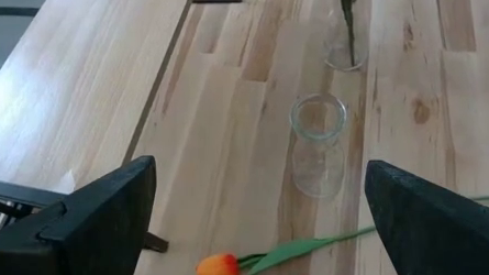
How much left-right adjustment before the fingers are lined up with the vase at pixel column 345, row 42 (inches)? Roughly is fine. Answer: right: 6 in
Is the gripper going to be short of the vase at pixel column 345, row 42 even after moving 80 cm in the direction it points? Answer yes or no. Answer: no
